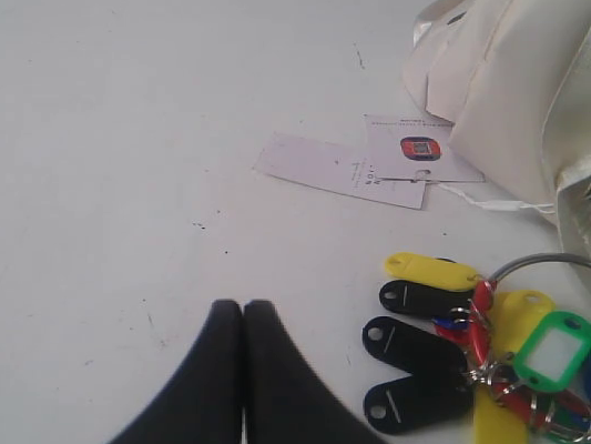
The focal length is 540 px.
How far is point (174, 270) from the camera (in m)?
0.309
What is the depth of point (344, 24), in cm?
51.5
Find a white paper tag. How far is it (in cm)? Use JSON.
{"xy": [308, 162], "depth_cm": 37.4}
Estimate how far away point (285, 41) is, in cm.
49.8
